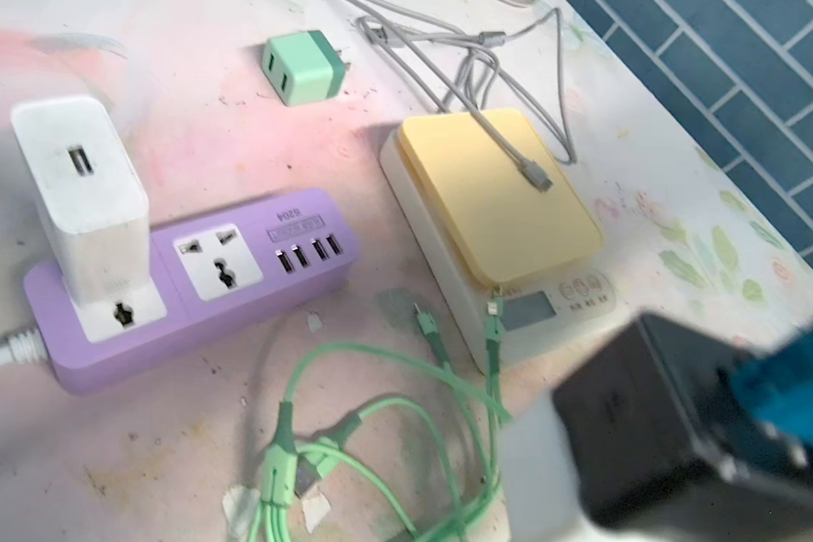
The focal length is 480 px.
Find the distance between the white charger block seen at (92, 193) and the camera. 167 millimeters from the camera.
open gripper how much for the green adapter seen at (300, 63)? 54 millimeters wide.
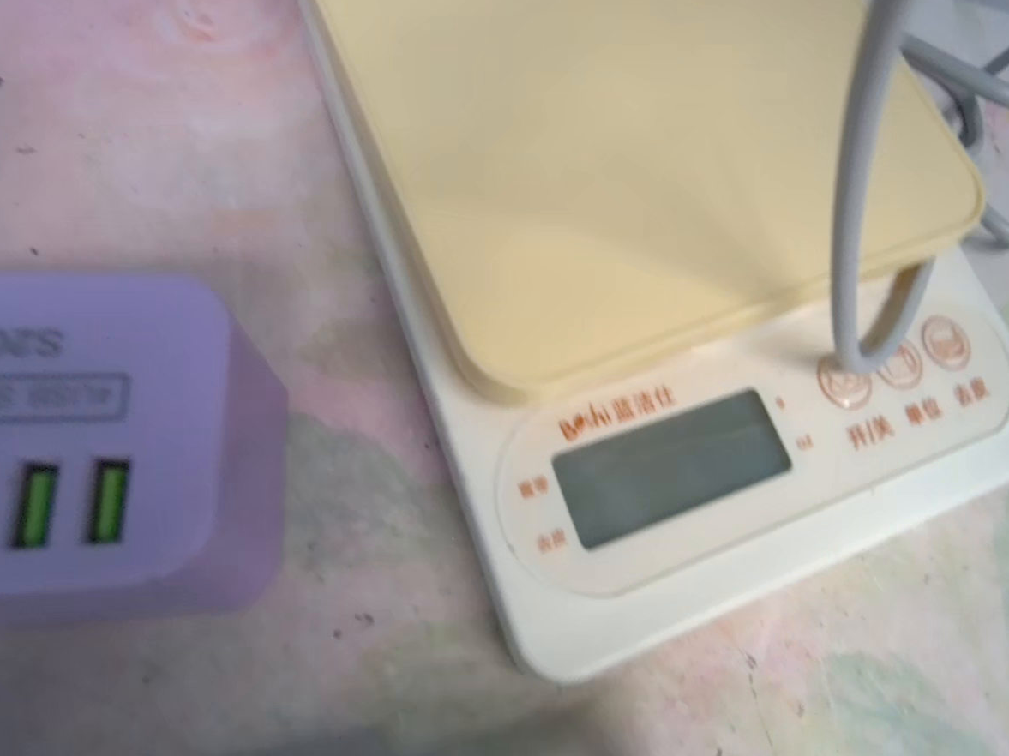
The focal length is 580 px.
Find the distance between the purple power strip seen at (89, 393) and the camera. 87 millimeters from the camera.
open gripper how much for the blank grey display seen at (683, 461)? 17 millimeters wide.
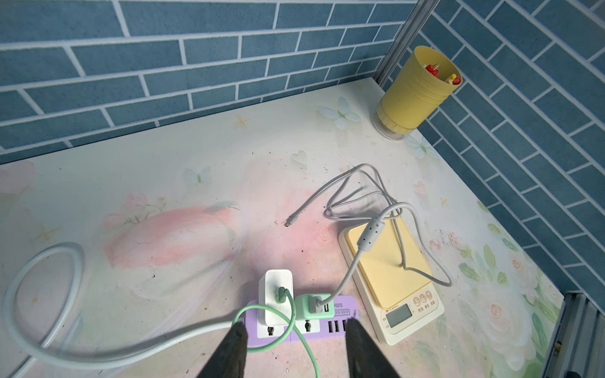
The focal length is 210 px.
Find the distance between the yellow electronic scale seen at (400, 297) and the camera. 329 millimeters from the camera.
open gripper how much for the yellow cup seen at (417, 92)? 103 millimeters wide.
